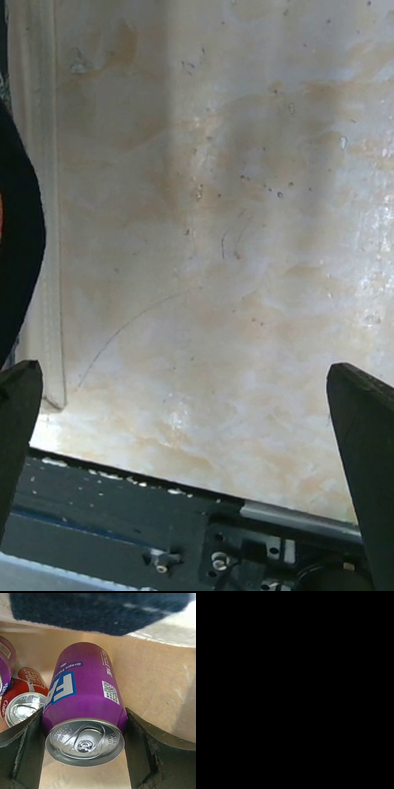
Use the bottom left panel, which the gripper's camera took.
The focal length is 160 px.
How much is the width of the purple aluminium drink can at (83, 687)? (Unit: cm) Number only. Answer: 5.5
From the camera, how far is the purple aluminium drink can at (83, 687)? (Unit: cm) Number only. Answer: 10.7
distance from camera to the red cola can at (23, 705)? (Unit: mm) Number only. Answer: 179
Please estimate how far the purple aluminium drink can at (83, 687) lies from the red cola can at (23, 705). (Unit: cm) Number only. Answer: 10.0
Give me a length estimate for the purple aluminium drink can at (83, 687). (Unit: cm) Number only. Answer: 11.5
